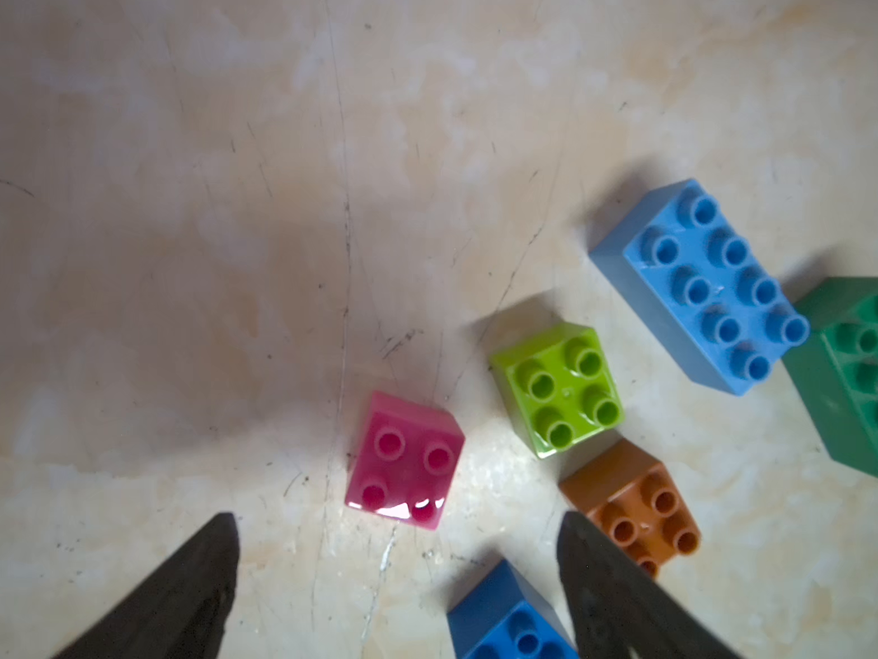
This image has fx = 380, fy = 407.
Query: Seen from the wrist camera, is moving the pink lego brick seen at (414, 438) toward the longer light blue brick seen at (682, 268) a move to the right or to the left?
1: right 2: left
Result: 1
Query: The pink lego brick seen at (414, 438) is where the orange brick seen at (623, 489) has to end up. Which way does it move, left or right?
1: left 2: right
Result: 1
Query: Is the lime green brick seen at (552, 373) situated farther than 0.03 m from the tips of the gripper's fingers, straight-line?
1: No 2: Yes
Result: 2
